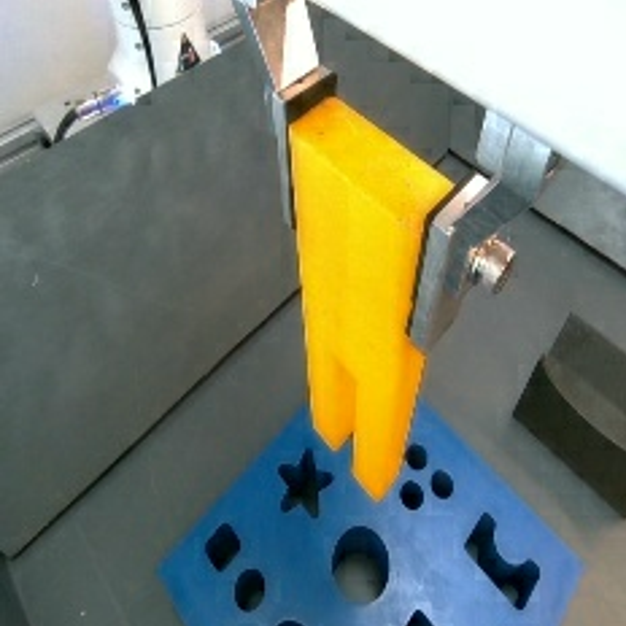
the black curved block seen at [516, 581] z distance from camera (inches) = 13.2
